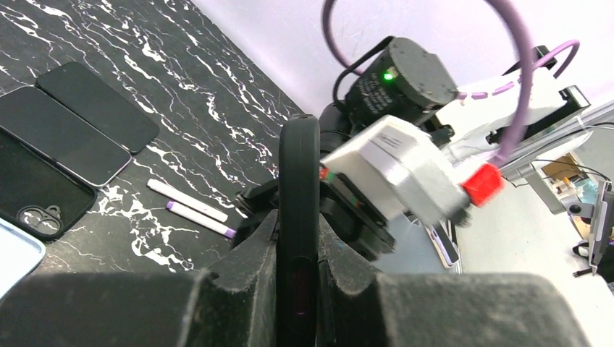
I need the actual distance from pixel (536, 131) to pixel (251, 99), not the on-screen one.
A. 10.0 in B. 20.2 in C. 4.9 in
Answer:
B. 20.2 in
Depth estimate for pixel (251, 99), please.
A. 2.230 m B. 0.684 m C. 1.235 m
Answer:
B. 0.684 m
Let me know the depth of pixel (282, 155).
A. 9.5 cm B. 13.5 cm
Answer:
A. 9.5 cm
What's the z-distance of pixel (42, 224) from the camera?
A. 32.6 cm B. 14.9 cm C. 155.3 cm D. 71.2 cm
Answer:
A. 32.6 cm
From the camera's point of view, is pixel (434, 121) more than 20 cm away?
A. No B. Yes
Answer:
B. Yes
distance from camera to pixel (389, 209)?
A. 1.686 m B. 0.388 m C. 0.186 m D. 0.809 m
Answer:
C. 0.186 m
